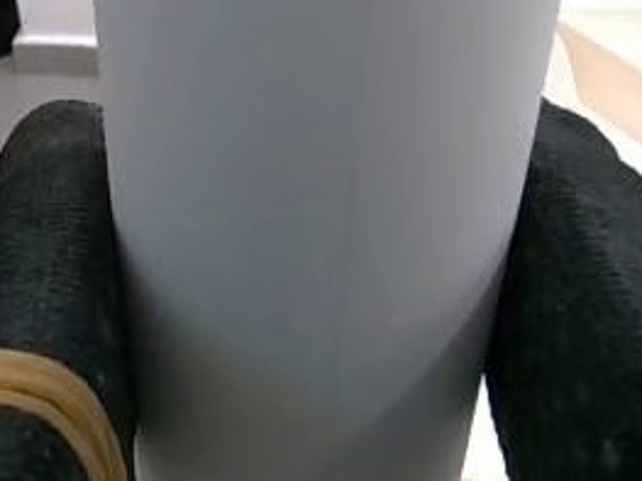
Prompt: Looking at this photo, what's the depth of the spot at <582, 338> in mm?
Response: 69 mm

Prompt: Based on this photo, what's the distance between the spot at <179, 145> and the spot at <176, 452> in mm?
Response: 33 mm

Prompt: how far away is the spot at <198, 264> from the camera in this shot
(in mm)
Response: 69 mm

Prompt: I need to know which of the spot at <176, 452> and the spot at <179, 145> is farther from the camera.
Response: The spot at <176, 452>

Prompt: What depth would a depth sensor at the camera report for the spot at <482, 98> in mm?
Response: 64 mm

Prompt: Judging from the image, how far is the spot at <174, 28> from the spot at <482, 98> in mm?
Response: 20 mm

Prompt: What is the distance between the camera and the spot at <450, 159> in mm?
Response: 65 mm

Prompt: From the spot at <198, 264>, how far is the spot at <582, 338> in mm?
Response: 26 mm

